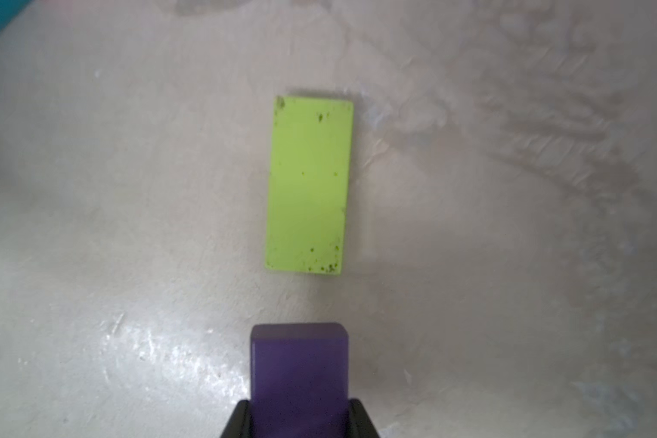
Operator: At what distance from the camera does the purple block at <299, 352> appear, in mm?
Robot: 86 millimetres
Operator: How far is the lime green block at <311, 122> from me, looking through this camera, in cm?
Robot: 10.7 centimetres
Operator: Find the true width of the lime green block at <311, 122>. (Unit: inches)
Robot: 1.2 inches
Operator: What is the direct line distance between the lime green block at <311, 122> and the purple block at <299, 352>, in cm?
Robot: 7.5 centimetres
